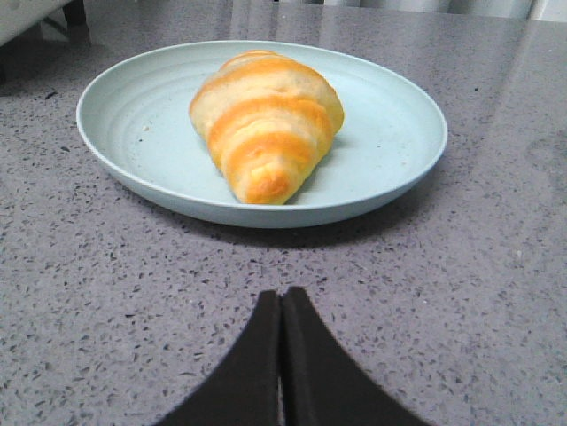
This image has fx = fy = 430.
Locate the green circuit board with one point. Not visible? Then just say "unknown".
unknown
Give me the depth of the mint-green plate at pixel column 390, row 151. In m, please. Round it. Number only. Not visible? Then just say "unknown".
0.26
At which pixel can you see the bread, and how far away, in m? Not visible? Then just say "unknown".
column 266, row 120, 0.22 meters
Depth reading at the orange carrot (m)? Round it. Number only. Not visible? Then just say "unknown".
unknown
